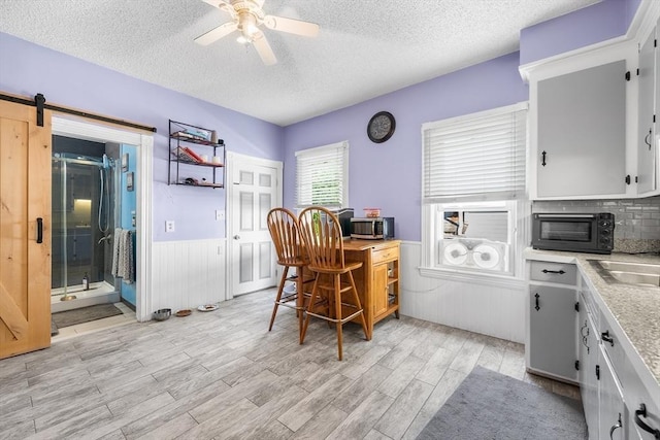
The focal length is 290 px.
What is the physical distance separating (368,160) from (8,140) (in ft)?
11.0

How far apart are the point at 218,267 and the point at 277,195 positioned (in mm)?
1454

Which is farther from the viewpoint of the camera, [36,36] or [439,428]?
[36,36]

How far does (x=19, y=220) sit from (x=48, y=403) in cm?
155

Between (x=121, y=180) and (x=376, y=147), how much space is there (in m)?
3.51

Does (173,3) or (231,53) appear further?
(231,53)

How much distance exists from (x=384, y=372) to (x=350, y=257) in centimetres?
107

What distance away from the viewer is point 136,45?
2553 millimetres

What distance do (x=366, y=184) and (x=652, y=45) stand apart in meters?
2.50

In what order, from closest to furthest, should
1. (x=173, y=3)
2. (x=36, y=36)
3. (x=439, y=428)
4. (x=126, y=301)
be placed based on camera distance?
(x=439, y=428), (x=173, y=3), (x=36, y=36), (x=126, y=301)

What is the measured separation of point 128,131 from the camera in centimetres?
306

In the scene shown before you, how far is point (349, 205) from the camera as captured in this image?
3855 millimetres

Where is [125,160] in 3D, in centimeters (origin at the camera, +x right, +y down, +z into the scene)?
(-273, -80, 389)

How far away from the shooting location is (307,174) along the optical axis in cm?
441

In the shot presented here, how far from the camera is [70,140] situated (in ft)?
14.3

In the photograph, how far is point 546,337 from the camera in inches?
78.2

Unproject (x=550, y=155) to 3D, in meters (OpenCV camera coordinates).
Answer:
(1.62, -0.48, 2.15)

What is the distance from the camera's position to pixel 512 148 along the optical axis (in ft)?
8.77

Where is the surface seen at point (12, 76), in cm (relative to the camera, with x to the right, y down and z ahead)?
(-265, -120, 244)

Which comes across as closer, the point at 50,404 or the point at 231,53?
the point at 50,404

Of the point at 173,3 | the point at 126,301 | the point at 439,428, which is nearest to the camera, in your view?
the point at 439,428

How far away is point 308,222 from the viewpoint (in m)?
2.48

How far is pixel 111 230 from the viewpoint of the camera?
4.29 metres
